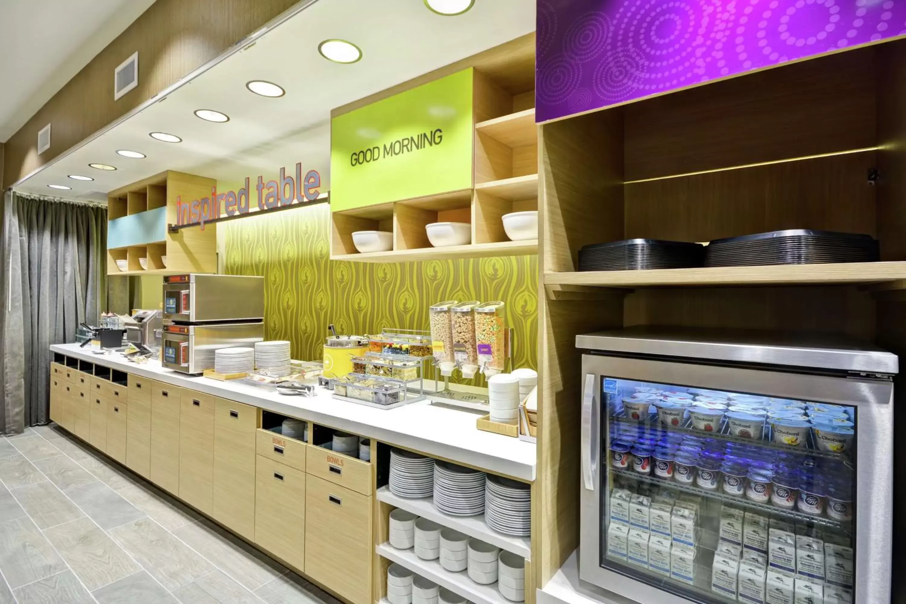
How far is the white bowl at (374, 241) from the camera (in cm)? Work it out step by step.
Edge pixels: (352, 242), (393, 240)
Actual span: about 20.0 cm
Apparent span = sqrt((393 - 352)^2 + (242 - 240)^2) = 41 px
Focal length: about 460 px
Depth = focal length * actual span / apparent span = 460 * 20.0 / 41 = 224.4 cm
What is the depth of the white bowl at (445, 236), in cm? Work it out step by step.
Edge pixels: (426, 235), (471, 231)
Actual span: about 19.2 cm
Apparent span = sqrt((471 - 426)^2 + (235 - 231)^2) = 45 px
Depth = focal length * actual span / apparent span = 460 * 19.2 / 45 = 196.3 cm
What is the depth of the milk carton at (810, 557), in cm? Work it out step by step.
Edge pixels: (810, 537), (810, 578)
Actual span: about 9.3 cm
Apparent span = 578 - 537 = 41 px
Depth = focal length * actual span / apparent span = 460 * 9.3 / 41 = 104.3 cm
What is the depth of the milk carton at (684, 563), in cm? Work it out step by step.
Edge pixels: (683, 544), (681, 581)
Actual span: about 9.6 cm
Apparent span = sqrt((683 - 681)^2 + (581 - 544)^2) = 37 px
Depth = focal length * actual span / apparent span = 460 * 9.6 / 37 = 119.4 cm
